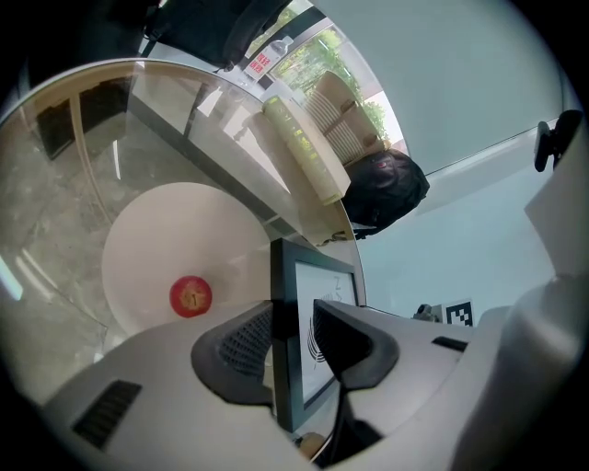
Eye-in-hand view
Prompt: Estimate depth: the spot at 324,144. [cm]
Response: About 28.8 cm

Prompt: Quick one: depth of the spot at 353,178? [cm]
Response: About 51.1 cm

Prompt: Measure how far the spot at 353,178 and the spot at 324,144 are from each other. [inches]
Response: About 11.0 in

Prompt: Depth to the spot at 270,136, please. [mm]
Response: About 239 mm

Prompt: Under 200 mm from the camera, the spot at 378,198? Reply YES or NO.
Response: NO

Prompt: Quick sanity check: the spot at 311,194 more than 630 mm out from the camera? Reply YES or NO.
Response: NO

